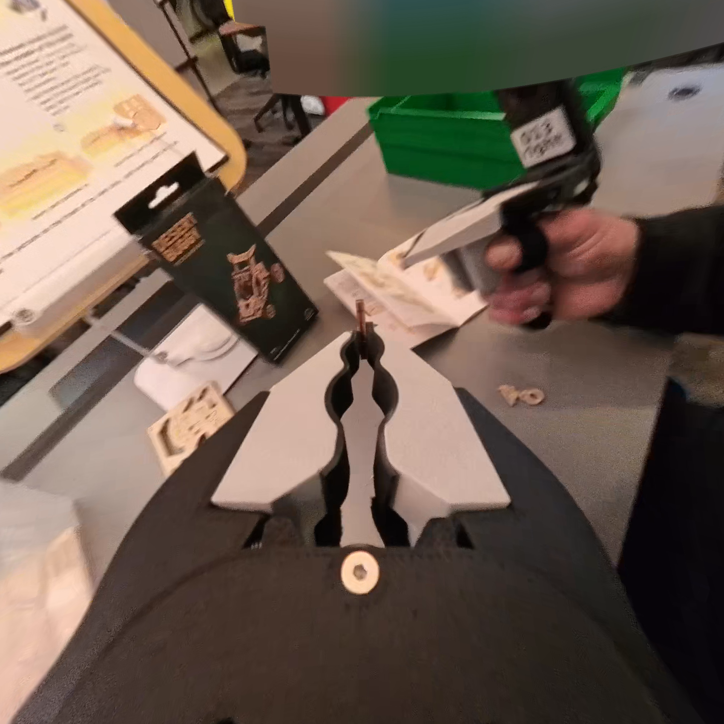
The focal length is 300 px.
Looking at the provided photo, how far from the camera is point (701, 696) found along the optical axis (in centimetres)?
16.9

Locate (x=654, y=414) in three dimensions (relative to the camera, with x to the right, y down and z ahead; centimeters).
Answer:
(23.7, 4.2, 24.7)

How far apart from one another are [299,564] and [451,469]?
0.04 metres

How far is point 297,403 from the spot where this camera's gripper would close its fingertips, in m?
0.07

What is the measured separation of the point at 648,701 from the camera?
0.04 metres

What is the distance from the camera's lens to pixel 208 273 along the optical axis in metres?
0.29

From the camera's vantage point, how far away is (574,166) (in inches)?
7.86

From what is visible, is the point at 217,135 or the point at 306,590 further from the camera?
the point at 217,135

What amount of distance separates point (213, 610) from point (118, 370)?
53.9cm

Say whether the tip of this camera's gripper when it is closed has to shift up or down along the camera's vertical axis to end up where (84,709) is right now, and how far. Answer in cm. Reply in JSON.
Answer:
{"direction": "down", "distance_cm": 5.8}

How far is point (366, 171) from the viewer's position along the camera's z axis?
0.58 m

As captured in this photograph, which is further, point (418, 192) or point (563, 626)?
point (418, 192)

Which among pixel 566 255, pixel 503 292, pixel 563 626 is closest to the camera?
pixel 563 626

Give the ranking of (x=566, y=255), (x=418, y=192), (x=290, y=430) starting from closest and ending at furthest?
(x=290, y=430) → (x=566, y=255) → (x=418, y=192)

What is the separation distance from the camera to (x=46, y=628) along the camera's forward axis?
9.11 inches

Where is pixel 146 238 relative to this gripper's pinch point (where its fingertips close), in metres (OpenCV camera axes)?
(-0.181, -0.088, 0.103)

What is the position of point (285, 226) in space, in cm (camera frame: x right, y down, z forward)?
(-14.0, -24.8, 55.3)

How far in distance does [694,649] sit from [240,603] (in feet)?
0.93

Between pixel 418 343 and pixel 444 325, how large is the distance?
0.04 metres

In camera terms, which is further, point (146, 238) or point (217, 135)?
point (217, 135)

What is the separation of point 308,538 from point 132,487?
0.37m

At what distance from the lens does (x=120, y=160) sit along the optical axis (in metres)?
0.29

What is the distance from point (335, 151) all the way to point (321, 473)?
0.77 meters

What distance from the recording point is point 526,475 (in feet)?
0.23

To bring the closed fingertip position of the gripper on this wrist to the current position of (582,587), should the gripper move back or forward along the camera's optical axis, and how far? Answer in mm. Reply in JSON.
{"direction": "back", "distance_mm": 101}

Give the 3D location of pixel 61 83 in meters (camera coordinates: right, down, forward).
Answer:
(-0.272, -0.252, 0.275)

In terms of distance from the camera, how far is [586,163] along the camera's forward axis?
0.20 m
